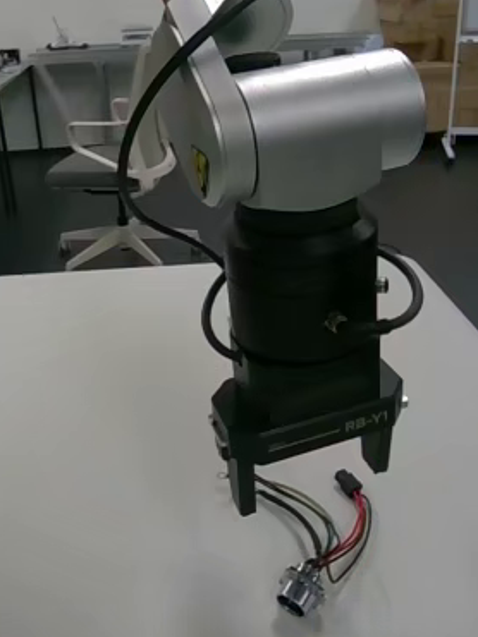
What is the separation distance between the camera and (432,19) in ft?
14.687

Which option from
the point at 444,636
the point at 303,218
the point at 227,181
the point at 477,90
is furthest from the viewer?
the point at 477,90

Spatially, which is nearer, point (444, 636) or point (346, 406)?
point (346, 406)

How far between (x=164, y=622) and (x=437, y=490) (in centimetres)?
27.4

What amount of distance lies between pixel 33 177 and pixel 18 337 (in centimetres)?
360.0

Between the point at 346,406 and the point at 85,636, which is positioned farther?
the point at 85,636

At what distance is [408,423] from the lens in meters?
0.722

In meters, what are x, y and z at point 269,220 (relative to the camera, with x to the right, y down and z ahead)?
(0.015, -0.050, 0.344)

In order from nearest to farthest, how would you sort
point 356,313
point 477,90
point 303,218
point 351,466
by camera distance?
point 303,218
point 356,313
point 351,466
point 477,90

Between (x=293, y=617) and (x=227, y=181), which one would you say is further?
(x=293, y=617)

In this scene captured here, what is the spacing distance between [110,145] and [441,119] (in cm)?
267.0

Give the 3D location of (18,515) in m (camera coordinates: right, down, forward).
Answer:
(-0.197, 0.176, 0.603)

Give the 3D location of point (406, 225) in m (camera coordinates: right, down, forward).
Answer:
(0.844, -0.474, 3.440)

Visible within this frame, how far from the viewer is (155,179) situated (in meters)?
2.756

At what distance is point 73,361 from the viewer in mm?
843

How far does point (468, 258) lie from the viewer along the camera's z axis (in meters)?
3.049

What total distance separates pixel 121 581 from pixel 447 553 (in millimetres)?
262

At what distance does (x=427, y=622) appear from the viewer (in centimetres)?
50.5

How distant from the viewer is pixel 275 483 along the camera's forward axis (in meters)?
0.639

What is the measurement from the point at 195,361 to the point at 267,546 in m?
0.311

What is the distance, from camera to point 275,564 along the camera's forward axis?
21.84 inches

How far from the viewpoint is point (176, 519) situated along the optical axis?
0.598 m

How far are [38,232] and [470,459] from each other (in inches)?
120.00
